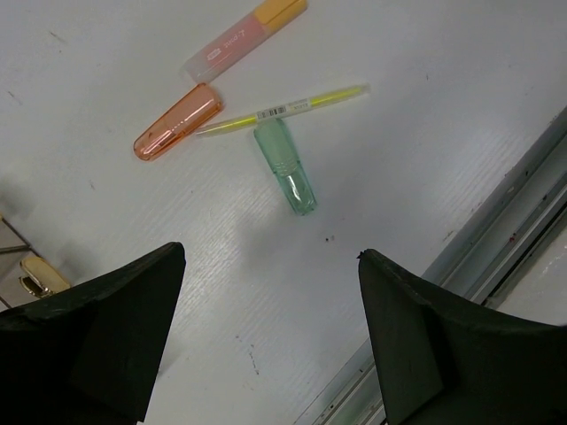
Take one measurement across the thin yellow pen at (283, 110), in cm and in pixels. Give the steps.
Physical span ≈ 15.4 cm
Endpoints: (196, 134), (368, 88)
Apparent span = √((368 − 196)² + (134 − 88)²) = 178 px
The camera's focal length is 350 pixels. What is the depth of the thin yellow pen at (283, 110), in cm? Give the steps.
Distance = focal length × physical span / apparent span = 350 × 15.4 / 178 = 30.3 cm
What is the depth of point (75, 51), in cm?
29.9
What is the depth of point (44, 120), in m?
0.300
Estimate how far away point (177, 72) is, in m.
0.299
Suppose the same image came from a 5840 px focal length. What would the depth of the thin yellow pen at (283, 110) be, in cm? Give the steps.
Distance = focal length × physical span / apparent span = 5840 × 15.4 / 178 = 505.3 cm
